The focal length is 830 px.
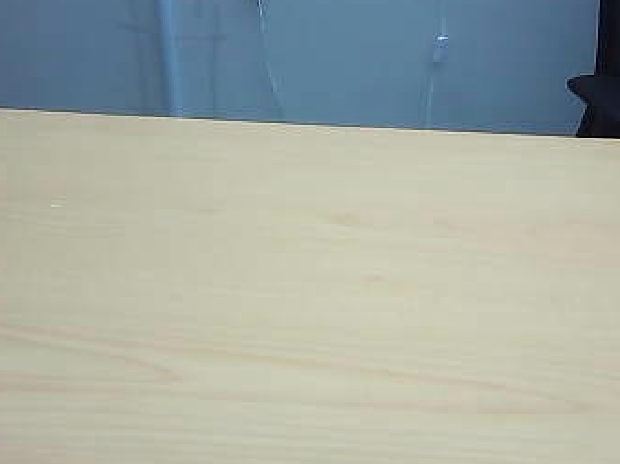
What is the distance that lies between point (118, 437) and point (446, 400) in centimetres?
14.5

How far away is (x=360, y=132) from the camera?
710 millimetres

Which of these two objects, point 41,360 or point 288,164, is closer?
point 41,360

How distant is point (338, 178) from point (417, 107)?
51.38 inches

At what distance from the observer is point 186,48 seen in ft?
6.31

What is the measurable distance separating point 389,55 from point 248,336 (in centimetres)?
149.6

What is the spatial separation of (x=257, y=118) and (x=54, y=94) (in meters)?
0.48

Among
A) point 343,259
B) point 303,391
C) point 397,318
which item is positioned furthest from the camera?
point 343,259

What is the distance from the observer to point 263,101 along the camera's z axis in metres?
1.94

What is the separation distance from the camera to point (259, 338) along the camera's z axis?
1.402 feet

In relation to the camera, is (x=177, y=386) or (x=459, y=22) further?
(x=459, y=22)

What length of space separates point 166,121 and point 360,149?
0.591ft

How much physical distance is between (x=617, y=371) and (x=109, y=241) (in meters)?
0.31

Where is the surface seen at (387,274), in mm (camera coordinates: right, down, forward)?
(46, 25, 485)

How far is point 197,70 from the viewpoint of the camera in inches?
76.41

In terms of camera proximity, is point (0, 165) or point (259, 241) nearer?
point (259, 241)

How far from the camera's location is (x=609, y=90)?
1.25 meters

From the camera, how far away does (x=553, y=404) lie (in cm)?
37.3

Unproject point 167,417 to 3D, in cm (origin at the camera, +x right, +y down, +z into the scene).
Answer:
(-6.3, 8.2, 37.2)

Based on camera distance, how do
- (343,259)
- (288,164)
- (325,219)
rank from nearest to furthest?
(343,259) < (325,219) < (288,164)

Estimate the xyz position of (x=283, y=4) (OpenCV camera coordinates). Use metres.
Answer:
(-0.057, -0.496, 1.843)

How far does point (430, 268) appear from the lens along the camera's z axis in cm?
49.1

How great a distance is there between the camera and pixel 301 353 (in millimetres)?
415
